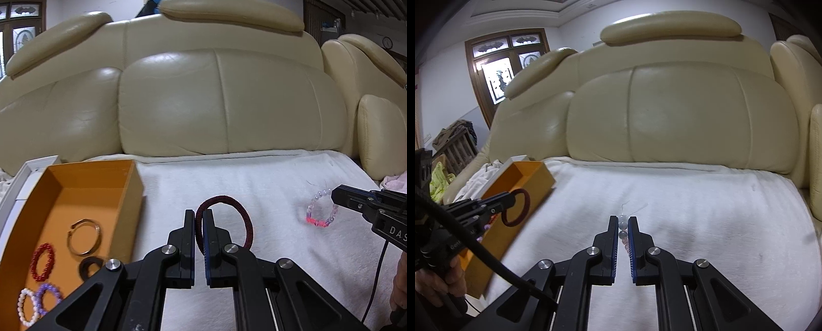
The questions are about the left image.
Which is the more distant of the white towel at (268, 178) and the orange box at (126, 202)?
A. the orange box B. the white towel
B.
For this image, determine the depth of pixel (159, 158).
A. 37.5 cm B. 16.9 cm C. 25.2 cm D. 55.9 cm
A.
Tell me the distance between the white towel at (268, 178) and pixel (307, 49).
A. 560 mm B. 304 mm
A.
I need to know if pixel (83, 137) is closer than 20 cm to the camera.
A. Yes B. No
B.
